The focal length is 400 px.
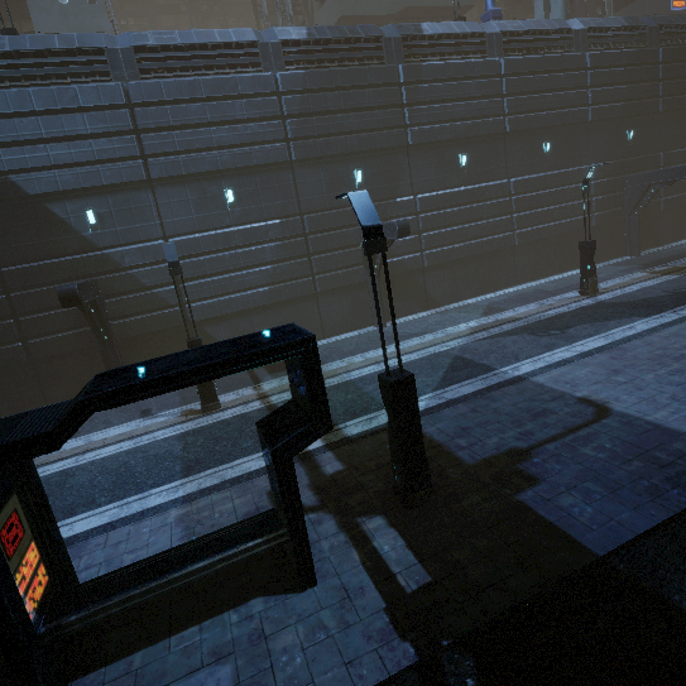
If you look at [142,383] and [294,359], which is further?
[294,359]

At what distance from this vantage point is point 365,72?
17.8 m

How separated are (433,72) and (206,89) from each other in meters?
10.9

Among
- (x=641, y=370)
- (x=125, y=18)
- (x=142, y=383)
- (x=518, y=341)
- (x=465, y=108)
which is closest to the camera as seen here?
(x=142, y=383)

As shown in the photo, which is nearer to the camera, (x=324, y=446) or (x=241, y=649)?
(x=241, y=649)

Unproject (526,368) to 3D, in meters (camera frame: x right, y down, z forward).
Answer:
(5.50, 0.72, 12.64)

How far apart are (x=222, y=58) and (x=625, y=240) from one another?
83.2ft

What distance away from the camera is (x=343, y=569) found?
653 centimetres

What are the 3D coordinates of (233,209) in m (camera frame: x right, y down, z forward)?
(-4.79, -5.85, 16.98)

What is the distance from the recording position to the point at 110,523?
8492 millimetres

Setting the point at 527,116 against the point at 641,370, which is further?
the point at 527,116

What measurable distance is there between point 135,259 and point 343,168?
10.0 metres

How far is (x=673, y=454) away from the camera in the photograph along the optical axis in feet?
26.1

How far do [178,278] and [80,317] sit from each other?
13.3ft

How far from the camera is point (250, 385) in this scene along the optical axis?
49.7 feet

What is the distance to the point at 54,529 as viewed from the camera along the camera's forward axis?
5.88m

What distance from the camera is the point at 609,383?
10.9 metres

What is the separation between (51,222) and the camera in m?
14.5

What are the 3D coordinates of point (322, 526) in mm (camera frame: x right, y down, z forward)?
(-384, 3282, 7492)

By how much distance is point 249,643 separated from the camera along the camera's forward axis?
5.58m

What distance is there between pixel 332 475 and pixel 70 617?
16.4 ft

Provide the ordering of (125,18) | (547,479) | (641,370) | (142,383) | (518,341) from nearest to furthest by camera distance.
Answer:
1. (142,383)
2. (547,479)
3. (641,370)
4. (518,341)
5. (125,18)

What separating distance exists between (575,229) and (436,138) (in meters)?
10.8
